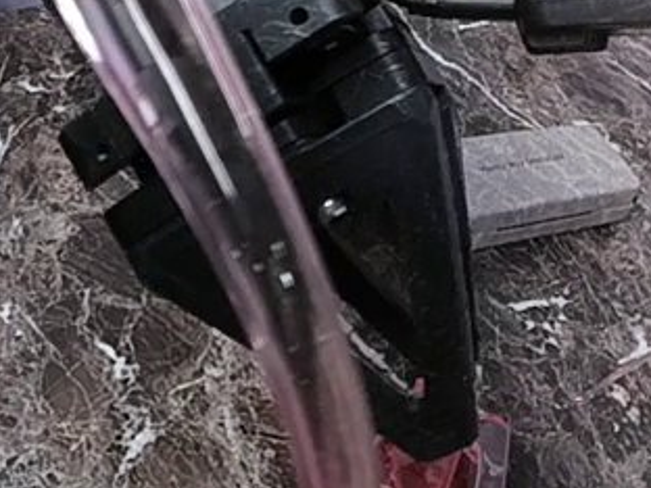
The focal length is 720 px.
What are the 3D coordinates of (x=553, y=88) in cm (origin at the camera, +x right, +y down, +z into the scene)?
(18.9, -13.3, 57.0)

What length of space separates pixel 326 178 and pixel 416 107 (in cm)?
2.1

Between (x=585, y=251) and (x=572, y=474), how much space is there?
0.531ft

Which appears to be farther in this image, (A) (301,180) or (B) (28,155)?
(B) (28,155)

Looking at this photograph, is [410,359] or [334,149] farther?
[410,359]

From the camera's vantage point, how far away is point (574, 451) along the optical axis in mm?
338

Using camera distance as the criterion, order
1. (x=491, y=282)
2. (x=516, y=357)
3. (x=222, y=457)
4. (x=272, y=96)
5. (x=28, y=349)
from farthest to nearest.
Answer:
(x=491, y=282)
(x=516, y=357)
(x=28, y=349)
(x=222, y=457)
(x=272, y=96)

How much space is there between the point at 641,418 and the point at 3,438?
33.0 cm

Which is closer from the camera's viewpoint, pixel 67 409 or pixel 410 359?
pixel 410 359

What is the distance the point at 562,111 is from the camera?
54.7cm

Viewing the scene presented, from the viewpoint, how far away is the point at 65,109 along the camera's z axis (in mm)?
475

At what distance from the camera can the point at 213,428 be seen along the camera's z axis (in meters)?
0.323

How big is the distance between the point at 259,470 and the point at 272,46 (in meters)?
0.236

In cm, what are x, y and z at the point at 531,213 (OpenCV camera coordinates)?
(12.2, -2.0, 41.5)

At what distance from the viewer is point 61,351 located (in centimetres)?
34.2

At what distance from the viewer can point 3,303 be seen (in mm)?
357

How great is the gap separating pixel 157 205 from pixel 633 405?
31.7cm

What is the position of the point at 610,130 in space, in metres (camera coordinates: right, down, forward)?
(0.226, -0.095, 0.540)

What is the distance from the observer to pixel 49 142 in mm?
447

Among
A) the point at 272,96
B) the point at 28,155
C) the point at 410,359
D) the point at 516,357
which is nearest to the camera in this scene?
the point at 272,96

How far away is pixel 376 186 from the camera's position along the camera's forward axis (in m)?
0.132

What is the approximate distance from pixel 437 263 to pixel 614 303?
0.317m

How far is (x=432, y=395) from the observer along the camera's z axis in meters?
0.151
